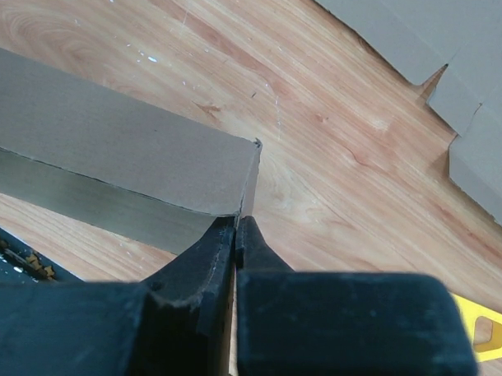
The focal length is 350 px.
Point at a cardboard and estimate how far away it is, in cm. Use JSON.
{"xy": [42, 136], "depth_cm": 13.6}
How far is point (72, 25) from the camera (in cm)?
33.9
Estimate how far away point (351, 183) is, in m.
0.36
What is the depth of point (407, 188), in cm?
37.3
